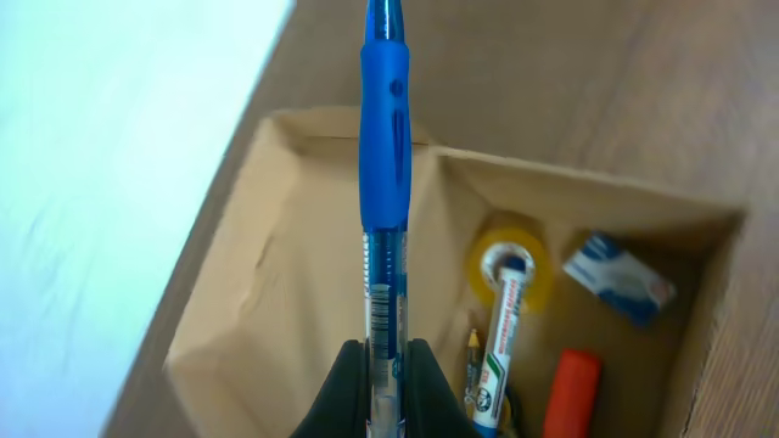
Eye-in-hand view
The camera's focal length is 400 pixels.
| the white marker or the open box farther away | The open box. |
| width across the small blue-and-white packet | 1.2 in. |
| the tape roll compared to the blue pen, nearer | The blue pen. |
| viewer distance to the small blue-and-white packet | 8.8 in. |
